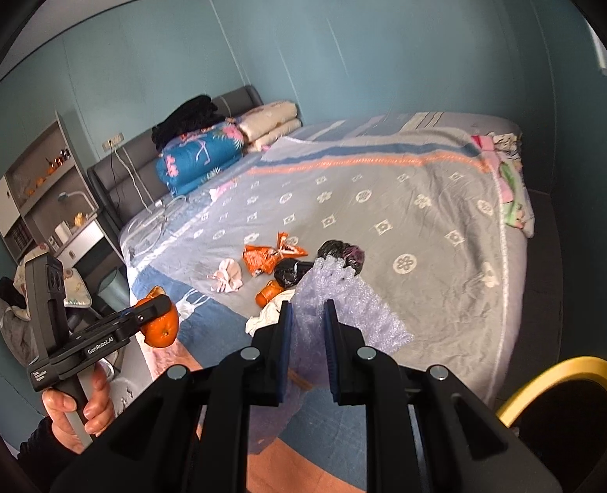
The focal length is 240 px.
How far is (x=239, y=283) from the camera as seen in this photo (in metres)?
0.514

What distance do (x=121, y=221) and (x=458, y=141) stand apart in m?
2.218

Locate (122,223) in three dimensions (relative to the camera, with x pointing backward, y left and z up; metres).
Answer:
(-1.559, 1.495, 0.186)

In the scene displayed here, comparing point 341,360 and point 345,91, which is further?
point 345,91

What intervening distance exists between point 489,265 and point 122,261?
2.088 metres

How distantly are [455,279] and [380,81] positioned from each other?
1614mm

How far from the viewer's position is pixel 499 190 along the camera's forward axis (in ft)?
1.354

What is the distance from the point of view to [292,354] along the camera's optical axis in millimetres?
109

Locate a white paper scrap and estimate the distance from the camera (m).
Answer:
(267, 316), 0.396 m

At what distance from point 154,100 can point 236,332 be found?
2.290m

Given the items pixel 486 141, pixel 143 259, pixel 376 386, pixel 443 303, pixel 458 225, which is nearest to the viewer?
pixel 376 386

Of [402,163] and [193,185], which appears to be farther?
[193,185]

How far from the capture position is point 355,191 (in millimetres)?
635

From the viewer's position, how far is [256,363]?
0.240 ft

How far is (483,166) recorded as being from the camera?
493 mm

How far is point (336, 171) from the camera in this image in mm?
791

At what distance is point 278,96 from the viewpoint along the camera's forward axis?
2.038 metres

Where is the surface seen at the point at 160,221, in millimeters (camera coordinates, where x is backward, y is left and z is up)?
(-1270, 873, 152)
